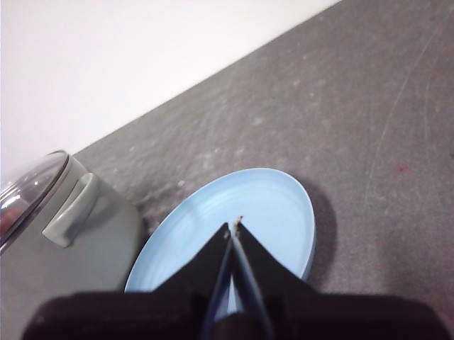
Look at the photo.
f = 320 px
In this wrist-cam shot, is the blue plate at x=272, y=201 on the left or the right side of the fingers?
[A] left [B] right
B

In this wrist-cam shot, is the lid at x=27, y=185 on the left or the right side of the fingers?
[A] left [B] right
A

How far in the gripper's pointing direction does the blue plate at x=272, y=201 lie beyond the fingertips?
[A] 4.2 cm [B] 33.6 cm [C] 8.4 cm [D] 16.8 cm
D

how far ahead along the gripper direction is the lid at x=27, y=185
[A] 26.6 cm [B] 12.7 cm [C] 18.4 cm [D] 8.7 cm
A

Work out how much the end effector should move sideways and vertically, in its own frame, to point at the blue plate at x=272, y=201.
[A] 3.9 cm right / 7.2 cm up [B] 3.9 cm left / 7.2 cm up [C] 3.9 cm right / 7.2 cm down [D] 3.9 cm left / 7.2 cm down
C

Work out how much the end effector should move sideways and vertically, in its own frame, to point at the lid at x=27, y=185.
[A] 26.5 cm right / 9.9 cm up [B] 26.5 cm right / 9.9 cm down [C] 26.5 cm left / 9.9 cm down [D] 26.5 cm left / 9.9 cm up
C

